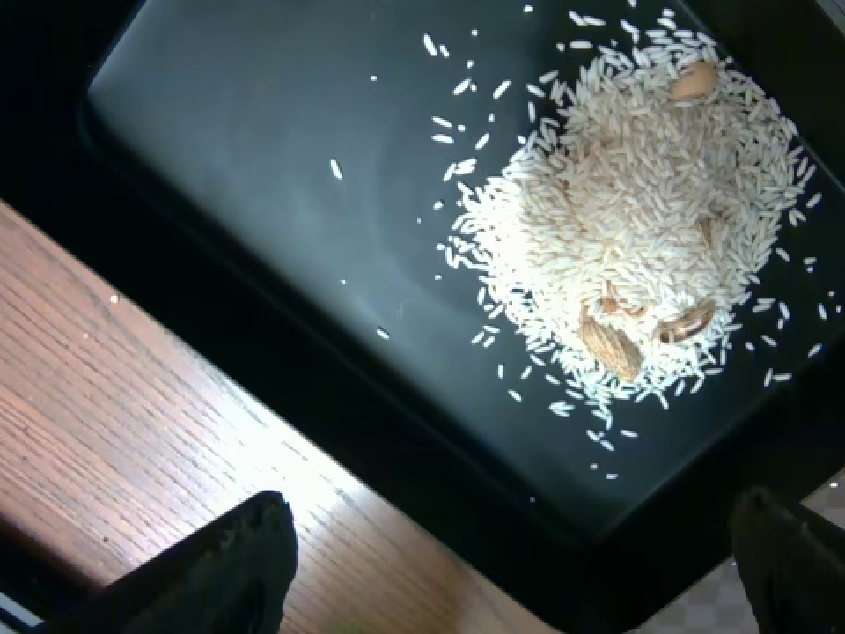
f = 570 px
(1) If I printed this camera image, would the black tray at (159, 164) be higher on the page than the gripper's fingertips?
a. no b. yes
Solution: b.
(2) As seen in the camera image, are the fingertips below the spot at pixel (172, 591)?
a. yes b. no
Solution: b.
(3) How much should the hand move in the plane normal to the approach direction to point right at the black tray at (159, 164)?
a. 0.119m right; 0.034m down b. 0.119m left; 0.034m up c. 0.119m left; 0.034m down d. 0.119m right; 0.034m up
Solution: b.
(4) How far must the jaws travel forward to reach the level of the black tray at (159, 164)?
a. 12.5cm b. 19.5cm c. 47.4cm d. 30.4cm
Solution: a.
